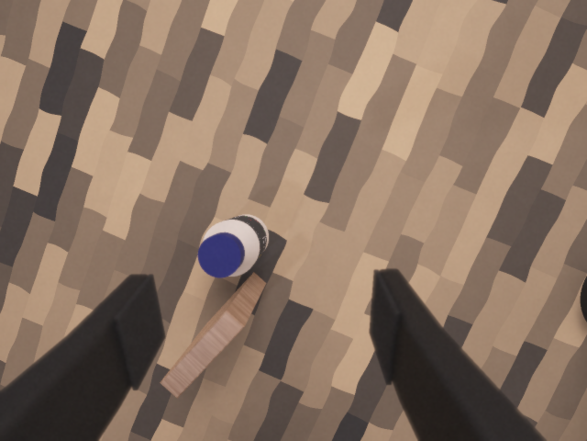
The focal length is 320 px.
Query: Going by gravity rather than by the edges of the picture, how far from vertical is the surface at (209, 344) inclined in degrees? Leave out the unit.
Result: 90
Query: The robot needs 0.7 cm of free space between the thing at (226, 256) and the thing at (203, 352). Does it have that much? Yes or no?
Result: yes
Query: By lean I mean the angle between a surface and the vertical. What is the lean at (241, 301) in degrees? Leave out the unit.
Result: 0
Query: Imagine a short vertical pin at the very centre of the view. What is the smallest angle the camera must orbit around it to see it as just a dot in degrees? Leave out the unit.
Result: 6
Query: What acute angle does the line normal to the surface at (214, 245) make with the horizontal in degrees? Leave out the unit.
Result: 90
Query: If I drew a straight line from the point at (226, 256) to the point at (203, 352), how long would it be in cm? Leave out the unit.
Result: 6.5
